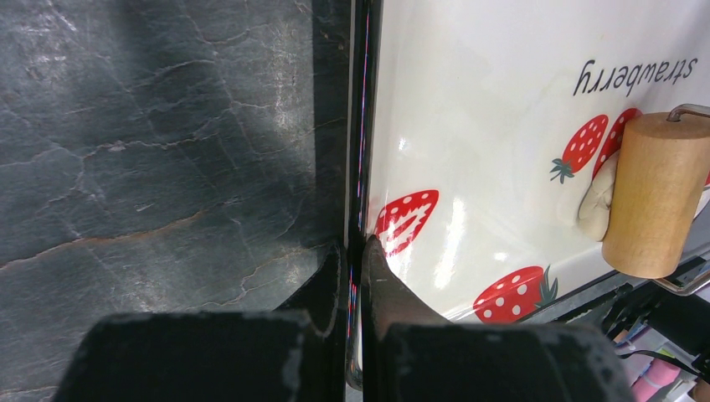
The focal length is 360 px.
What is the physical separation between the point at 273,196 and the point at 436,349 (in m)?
0.102

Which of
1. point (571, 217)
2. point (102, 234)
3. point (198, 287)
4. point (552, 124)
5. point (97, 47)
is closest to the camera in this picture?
point (97, 47)

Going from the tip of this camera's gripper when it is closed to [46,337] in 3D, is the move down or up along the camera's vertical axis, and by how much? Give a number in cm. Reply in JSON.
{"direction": "down", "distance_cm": 2.4}

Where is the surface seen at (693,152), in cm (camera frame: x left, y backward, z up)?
(-17.0, -18.4, 2.6)

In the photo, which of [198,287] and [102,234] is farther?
[198,287]

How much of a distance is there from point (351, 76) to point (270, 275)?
0.081m

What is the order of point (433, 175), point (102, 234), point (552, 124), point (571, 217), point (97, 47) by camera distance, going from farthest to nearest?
1. point (571, 217)
2. point (552, 124)
3. point (433, 175)
4. point (102, 234)
5. point (97, 47)

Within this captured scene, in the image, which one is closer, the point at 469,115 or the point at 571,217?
the point at 469,115

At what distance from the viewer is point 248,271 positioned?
0.448 ft

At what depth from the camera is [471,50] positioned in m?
0.130

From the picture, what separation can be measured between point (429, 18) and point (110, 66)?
91 millimetres

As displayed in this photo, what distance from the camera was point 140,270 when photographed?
115mm

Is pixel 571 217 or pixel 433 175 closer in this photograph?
pixel 433 175

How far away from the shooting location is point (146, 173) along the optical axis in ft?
0.334

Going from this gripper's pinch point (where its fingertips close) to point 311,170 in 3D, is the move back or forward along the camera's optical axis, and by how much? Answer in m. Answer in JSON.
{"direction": "back", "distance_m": 0.022}

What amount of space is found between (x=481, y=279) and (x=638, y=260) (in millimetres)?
101

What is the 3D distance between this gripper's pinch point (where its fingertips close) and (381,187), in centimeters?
2.7

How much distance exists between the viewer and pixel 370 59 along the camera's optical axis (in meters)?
0.114

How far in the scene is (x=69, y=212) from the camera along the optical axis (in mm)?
97

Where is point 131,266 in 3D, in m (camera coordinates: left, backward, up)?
(0.072, -0.113, -0.020)

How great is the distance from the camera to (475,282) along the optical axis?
0.216 metres

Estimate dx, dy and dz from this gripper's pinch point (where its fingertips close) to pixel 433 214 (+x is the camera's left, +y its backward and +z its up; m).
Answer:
(-0.035, -0.017, 0.013)

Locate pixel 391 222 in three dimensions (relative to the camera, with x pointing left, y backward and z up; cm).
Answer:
(-1.3, -15.6, -0.8)

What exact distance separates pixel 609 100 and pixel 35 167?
0.776 ft

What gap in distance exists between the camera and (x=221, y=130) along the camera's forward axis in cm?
10.6

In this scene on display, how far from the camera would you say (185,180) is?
0.354 ft

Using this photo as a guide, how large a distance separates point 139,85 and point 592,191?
24.2 centimetres
